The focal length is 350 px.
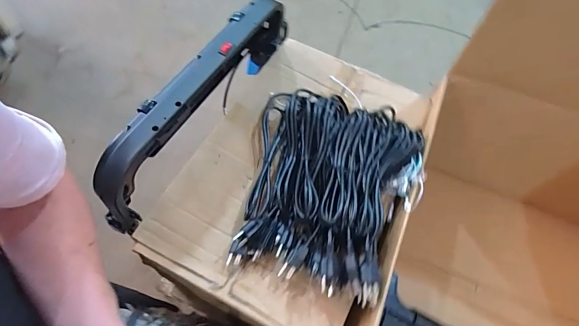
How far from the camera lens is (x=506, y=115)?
755 mm

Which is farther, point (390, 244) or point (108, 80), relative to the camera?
point (108, 80)

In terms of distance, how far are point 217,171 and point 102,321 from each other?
0.294 meters

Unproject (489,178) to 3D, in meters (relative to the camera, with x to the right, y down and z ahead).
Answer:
(0.500, 0.039, 0.866)

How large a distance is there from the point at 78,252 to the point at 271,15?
0.527 m

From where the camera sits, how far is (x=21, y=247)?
15.13 inches

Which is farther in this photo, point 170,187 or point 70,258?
point 170,187

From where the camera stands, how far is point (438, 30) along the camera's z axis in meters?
2.234

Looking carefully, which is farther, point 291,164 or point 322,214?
point 291,164

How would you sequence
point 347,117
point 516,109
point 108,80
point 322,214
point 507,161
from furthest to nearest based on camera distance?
point 108,80 → point 507,161 → point 516,109 → point 347,117 → point 322,214

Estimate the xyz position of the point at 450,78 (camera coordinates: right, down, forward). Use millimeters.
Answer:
(341, -179, 733)

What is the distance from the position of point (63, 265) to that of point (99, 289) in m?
0.048

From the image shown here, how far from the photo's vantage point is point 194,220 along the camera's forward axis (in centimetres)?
56.5

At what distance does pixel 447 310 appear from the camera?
73.3cm

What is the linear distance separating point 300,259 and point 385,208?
19.2 cm

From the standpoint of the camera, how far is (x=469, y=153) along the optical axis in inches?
33.67

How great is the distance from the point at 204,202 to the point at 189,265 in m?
0.109

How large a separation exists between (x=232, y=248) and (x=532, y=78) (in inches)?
25.58

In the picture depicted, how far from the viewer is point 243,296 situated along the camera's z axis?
506mm

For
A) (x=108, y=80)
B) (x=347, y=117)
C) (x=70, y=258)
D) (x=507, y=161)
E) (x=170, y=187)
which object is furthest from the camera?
(x=108, y=80)

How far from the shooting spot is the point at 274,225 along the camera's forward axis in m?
0.557

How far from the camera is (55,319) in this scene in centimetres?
37.1

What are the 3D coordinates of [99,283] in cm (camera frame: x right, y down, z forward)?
(-22.2, 14.1, 40.3)
